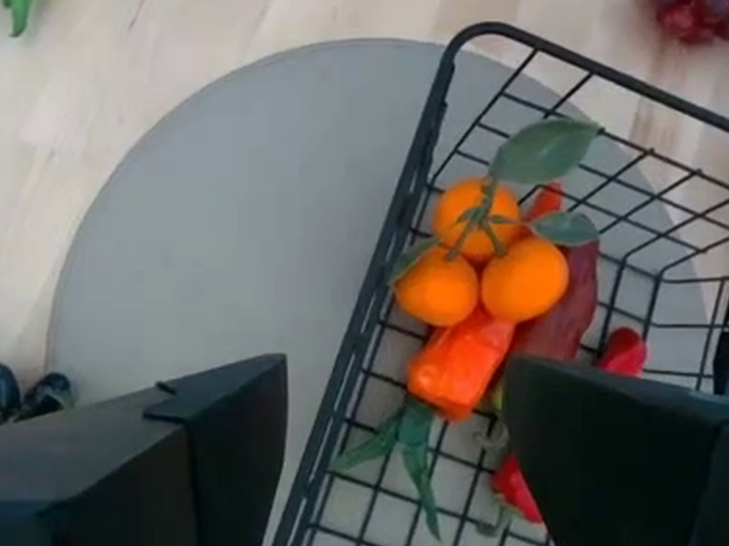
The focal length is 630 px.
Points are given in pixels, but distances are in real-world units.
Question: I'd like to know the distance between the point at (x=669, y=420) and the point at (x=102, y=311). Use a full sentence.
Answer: The estimated distance from the point at (x=102, y=311) to the point at (x=669, y=420) is 30.8 centimeters.

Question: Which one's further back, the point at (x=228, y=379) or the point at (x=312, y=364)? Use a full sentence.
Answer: Of the point at (x=228, y=379) and the point at (x=312, y=364), the one farther from the camera is the point at (x=312, y=364).

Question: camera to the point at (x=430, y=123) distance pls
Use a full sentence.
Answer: The distance from the camera to the point at (x=430, y=123) is 24.6 centimeters.

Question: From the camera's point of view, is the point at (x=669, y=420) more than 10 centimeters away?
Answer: no

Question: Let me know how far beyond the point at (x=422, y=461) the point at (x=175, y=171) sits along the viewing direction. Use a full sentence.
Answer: The extra depth of the point at (x=175, y=171) over the point at (x=422, y=461) is 4.9 centimeters.

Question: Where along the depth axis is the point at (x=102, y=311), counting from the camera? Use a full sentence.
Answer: The z-distance from the camera to the point at (x=102, y=311) is 32.5 centimeters.

